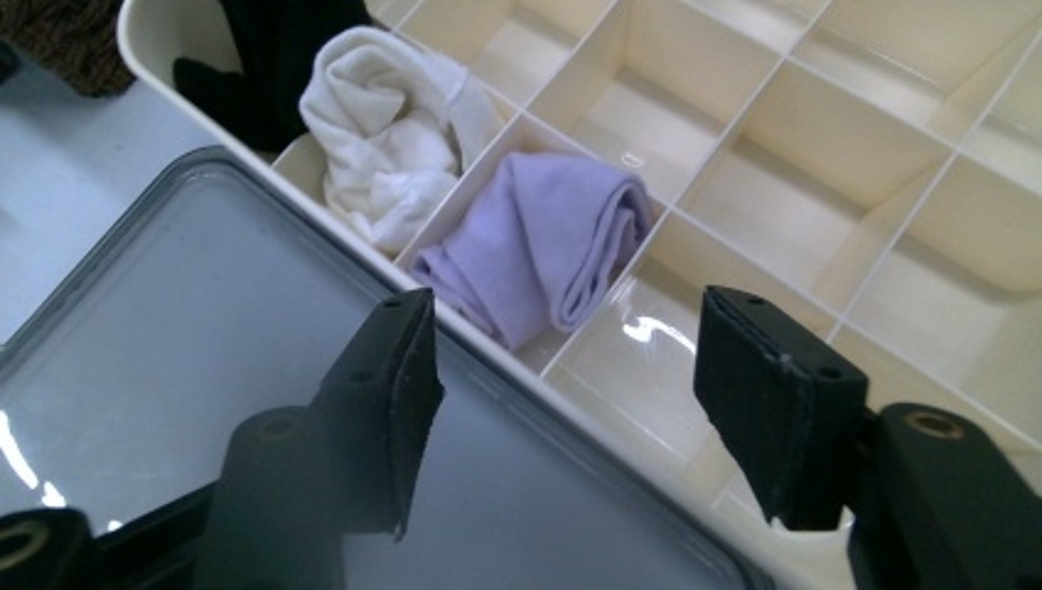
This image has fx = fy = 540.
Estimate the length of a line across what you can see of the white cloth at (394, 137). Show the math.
Physical span ≈ 5.3 cm
Endpoints: (313, 71), (453, 184)
Span in the image = √((453 - 313)² + (184 - 71)²) = 180 px
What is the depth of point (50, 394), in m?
0.221
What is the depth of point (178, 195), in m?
0.236
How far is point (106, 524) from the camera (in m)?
0.206
